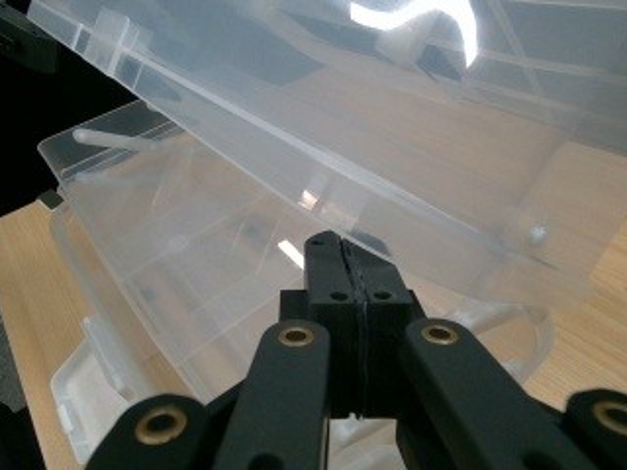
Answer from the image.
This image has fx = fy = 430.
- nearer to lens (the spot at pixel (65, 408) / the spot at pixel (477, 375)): The spot at pixel (477, 375).
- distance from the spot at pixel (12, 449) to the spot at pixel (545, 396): 390 millimetres.
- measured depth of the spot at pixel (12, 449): 318 millimetres.
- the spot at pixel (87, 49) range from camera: 195 millimetres.
